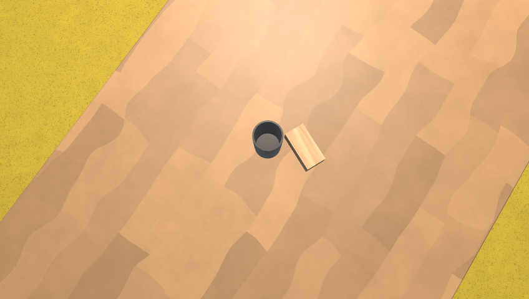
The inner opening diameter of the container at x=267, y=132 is 0.040 m.
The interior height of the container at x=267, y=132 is 0.076 m.
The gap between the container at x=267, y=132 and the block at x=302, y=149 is 0.008 m.
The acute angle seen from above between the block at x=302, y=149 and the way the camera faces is 30°.
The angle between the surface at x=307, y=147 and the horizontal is 0°.
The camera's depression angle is 80°.
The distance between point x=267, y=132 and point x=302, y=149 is 0.065 m.
